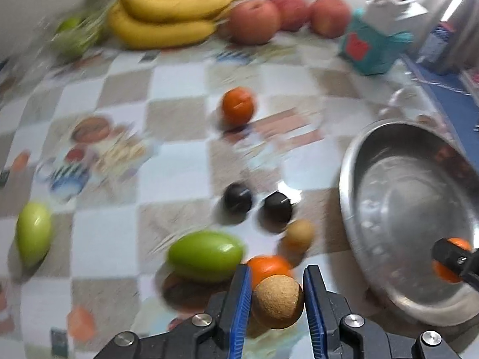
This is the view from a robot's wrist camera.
**Question:** Width of the smaller orange located at x=238, y=105 greater than 5.6 cm? (Y/N)
**Answer:** N

**Question:** Which of the smaller orange located at x=238, y=105 and the teal box located at x=369, y=48 is at the greater distance from the camera?
**Answer:** The teal box

